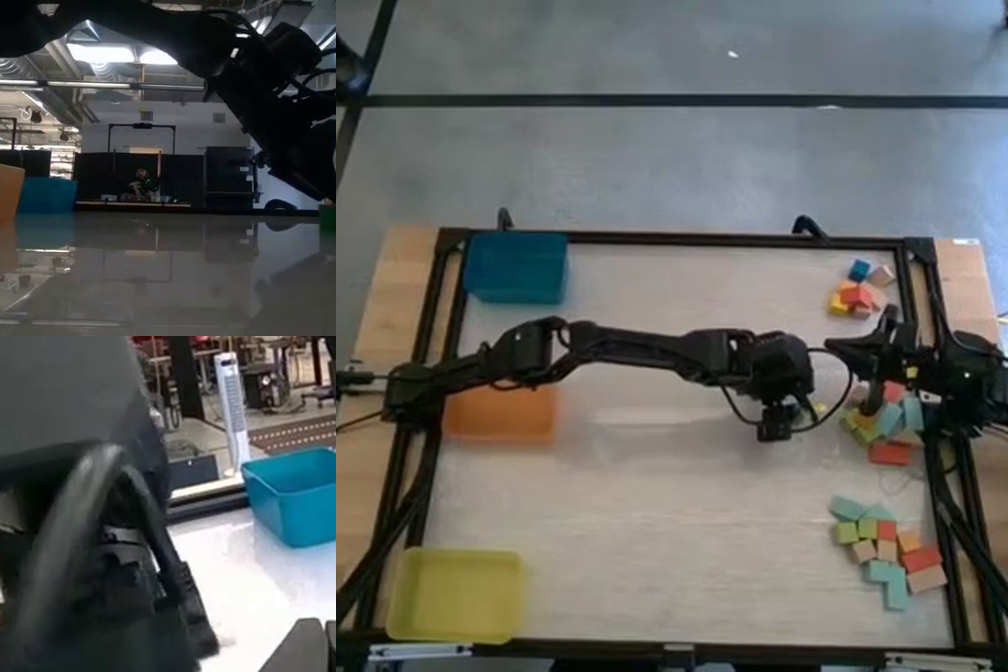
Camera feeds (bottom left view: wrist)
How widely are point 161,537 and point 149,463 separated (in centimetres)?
2.5

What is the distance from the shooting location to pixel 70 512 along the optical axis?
0.135m

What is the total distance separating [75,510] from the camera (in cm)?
13.6

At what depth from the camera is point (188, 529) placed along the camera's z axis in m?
0.734

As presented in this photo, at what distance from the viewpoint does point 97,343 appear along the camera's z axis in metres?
0.163

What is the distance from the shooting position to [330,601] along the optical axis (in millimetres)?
469

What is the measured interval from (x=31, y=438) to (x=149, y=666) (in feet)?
0.216

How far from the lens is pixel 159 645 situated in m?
0.146

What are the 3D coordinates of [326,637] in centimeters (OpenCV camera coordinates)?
(2.7, 2.3, 9.0)

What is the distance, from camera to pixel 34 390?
15.6 centimetres

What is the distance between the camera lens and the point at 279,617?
0.461m

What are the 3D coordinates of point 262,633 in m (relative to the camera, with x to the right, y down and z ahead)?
(0.078, 0.107, 0.442)

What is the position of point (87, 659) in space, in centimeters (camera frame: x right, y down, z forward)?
(-2.0, 4.0, 14.3)

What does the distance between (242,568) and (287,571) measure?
2.10 inches

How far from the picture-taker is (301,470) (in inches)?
29.57

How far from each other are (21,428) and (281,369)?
5.200 metres
